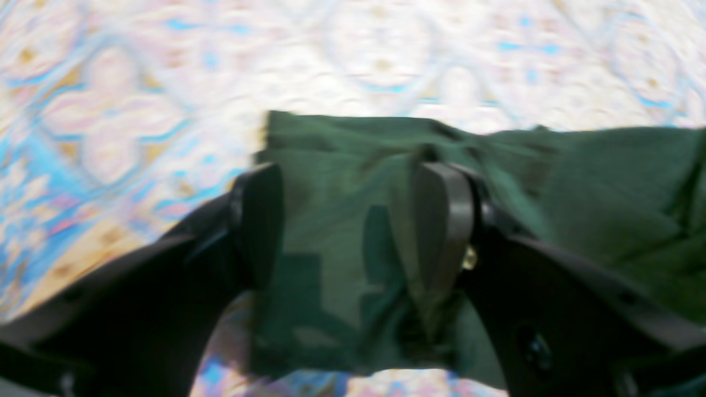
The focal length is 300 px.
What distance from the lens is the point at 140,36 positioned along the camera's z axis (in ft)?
0.665

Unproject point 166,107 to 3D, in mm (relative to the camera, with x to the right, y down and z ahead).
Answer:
(-130, -64, 203)

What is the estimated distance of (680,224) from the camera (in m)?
0.236

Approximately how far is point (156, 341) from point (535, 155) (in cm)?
25.5

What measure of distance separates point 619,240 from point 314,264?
236mm

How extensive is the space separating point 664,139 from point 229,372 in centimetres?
38.1

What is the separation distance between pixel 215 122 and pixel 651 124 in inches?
14.03

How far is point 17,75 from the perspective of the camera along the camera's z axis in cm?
19.0

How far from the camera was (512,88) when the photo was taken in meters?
0.239

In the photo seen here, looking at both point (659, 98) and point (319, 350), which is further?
point (659, 98)

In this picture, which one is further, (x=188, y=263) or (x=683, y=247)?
(x=683, y=247)

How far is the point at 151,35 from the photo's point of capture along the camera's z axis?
8.03 inches

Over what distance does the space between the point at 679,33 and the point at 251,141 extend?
393mm

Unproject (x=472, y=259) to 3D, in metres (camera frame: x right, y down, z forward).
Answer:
(0.032, 0.016, 0.085)

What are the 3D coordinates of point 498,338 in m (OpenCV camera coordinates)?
(0.038, 0.037, 0.081)

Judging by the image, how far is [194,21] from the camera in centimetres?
20.9

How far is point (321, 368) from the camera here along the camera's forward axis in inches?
7.65

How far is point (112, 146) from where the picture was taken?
196 mm

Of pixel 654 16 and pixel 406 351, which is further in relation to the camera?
pixel 654 16

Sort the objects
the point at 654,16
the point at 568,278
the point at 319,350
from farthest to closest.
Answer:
the point at 654,16 > the point at 319,350 > the point at 568,278

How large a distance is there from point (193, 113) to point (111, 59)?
6.4cm

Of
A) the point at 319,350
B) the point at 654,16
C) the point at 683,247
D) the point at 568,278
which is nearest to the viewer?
the point at 568,278

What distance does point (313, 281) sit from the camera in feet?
0.613
